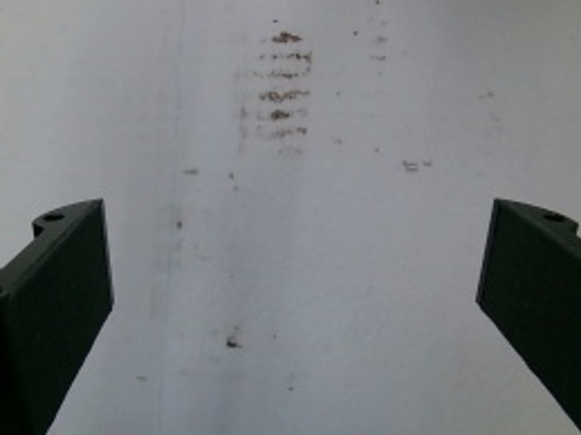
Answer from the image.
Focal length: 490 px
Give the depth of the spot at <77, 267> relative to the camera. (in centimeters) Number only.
8.9
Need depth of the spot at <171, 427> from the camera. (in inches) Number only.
11.3
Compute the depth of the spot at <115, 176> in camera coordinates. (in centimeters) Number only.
28.5
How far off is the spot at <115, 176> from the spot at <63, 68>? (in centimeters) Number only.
7.3
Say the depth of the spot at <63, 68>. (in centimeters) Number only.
28.5
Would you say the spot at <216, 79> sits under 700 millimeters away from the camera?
Yes
